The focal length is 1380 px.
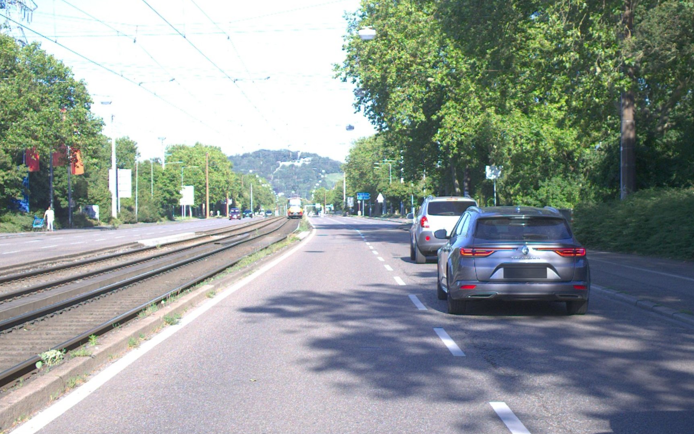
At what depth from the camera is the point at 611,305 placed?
20385 millimetres

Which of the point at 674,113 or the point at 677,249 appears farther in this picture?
the point at 674,113

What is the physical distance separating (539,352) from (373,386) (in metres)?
3.11

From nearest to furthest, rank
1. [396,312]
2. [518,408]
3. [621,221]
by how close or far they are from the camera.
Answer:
[518,408]
[396,312]
[621,221]

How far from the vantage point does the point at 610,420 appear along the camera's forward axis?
9.66 metres

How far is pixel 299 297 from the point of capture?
2184 centimetres

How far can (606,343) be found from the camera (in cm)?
1482

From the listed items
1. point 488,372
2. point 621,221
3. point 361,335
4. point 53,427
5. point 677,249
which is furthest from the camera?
point 621,221

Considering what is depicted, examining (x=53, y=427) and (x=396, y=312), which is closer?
(x=53, y=427)

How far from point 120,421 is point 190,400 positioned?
104 centimetres

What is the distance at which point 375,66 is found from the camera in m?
76.9

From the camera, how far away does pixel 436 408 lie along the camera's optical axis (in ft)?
33.4

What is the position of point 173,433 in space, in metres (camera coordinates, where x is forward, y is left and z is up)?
(9.06, 1.14, -1.41)

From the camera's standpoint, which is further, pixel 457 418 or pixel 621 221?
pixel 621 221

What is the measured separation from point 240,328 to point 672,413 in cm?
739

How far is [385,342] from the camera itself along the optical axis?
14843 millimetres

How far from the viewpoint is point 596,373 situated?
40.4 feet

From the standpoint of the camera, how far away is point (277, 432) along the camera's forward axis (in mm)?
9116

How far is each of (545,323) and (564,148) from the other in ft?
198

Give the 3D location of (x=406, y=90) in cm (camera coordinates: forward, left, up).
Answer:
(7851, -336, 711)

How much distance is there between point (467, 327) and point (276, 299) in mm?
4966

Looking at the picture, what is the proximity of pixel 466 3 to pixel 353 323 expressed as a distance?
1159 inches

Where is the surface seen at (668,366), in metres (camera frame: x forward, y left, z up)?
(12.88, -3.00, -1.38)
